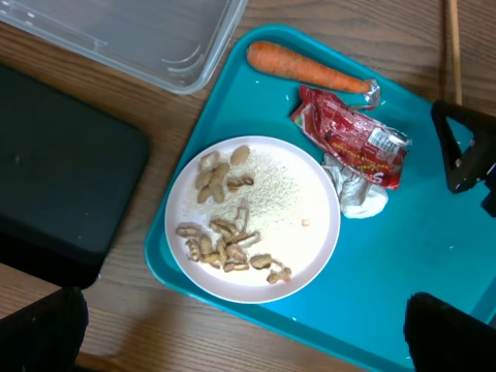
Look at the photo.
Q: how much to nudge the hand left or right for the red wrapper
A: 120 mm to the right
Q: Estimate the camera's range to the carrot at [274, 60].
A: 319 mm
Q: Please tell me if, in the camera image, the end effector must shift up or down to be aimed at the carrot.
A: up
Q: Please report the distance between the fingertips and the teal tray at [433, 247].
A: 374 mm
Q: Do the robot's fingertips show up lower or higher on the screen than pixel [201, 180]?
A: lower
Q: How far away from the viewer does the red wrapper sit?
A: 348 mm
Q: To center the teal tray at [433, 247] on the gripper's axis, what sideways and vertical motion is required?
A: 221 mm to the right, then 166 mm down
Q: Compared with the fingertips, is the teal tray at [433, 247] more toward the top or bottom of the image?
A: top
